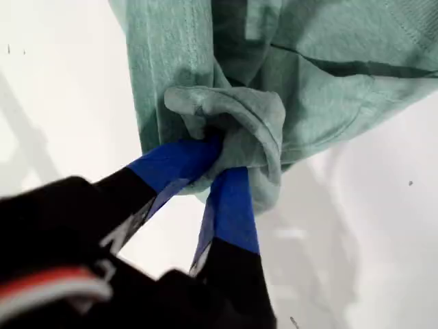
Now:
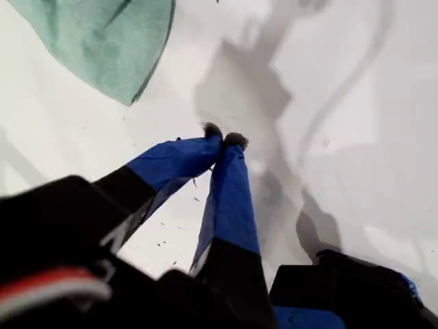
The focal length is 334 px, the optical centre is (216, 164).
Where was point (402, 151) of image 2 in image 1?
out of view
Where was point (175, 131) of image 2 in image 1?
hidden
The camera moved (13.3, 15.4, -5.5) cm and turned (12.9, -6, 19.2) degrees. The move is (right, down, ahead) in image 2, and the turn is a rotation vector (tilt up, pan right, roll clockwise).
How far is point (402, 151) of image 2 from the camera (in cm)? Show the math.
Match in image 1: out of view, so can't triangulate
Depth by eye: about 21.3 cm
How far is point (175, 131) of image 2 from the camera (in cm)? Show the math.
Match in image 1: hidden, so can't triangulate
Depth by eye: about 28.8 cm
